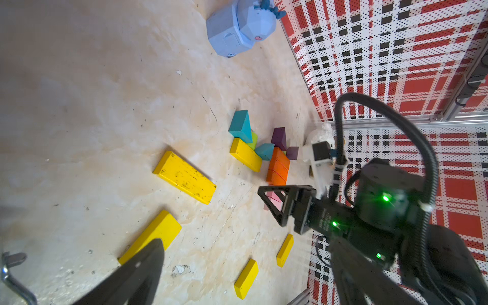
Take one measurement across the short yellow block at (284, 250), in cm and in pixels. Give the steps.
Real span ~ 9.3 cm
Edges: (277, 265), (292, 235)
Span in pixels = sqrt((292 - 277)**2 + (265 - 235)**2) = 34 px
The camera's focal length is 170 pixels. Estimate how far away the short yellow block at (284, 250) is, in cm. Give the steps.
Depth = focal length * real span / span in pixels = 170 * 9.3 / 34 = 46.5 cm
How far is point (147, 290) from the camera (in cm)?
8.3
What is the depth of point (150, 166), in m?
0.200
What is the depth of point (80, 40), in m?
0.149
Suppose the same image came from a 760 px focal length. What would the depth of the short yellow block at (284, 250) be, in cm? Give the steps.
Depth = focal length * real span / span in pixels = 760 * 9.3 / 34 = 207.9 cm
